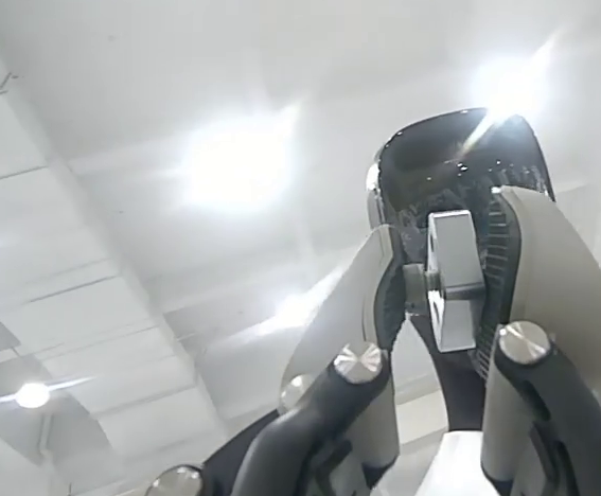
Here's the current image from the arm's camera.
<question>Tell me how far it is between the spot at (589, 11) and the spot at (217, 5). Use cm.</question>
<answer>It comes to 218.5cm.</answer>
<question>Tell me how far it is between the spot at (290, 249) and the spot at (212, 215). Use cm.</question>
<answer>It comes to 58.2cm.</answer>
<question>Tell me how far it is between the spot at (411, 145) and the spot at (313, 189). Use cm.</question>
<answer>It comes to 303.2cm.</answer>
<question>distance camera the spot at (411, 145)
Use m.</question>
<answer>That's 0.392m.</answer>
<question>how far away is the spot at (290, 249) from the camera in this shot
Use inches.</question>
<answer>145.0in, roughly.</answer>
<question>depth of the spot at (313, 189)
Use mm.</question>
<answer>It's 3407mm away.</answer>
